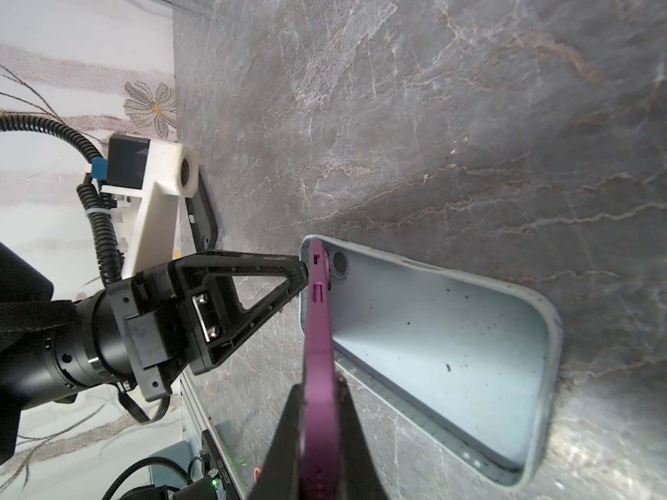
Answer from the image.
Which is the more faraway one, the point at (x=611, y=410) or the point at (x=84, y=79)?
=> The point at (x=84, y=79).
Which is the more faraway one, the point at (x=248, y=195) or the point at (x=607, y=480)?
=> The point at (x=248, y=195).
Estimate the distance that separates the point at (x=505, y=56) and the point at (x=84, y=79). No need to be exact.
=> Approx. 672 millimeters.
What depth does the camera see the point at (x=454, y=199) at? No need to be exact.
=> Approx. 128 millimeters.
